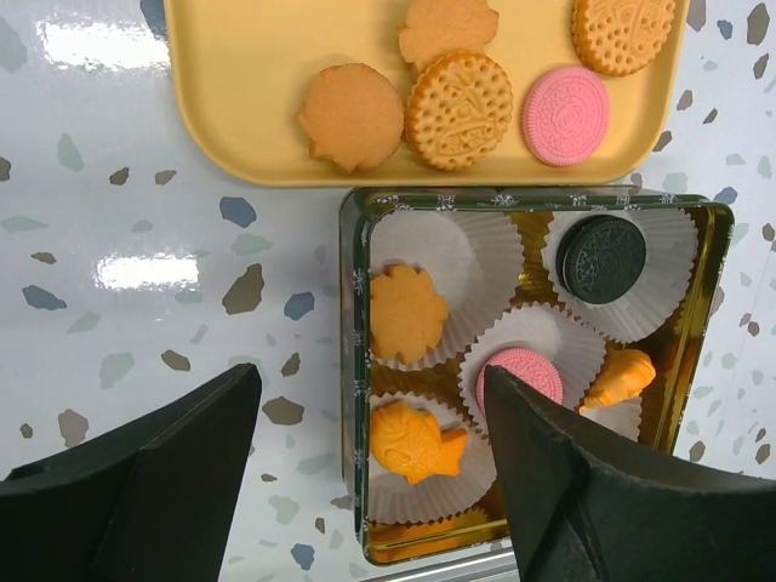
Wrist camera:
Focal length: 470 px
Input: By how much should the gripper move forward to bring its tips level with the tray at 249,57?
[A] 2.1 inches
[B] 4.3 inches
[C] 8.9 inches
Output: [B]
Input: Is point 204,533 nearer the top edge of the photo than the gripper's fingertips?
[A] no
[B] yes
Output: [A]
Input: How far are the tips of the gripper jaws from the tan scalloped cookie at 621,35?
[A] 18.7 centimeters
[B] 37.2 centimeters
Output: [A]
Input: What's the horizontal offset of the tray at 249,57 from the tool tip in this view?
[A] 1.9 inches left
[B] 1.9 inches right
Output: [A]
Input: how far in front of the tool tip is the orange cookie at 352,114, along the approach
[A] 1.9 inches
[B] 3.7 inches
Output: [B]
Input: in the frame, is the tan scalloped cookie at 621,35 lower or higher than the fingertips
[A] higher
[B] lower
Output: [A]
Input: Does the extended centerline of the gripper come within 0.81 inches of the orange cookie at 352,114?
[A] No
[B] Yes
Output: [A]
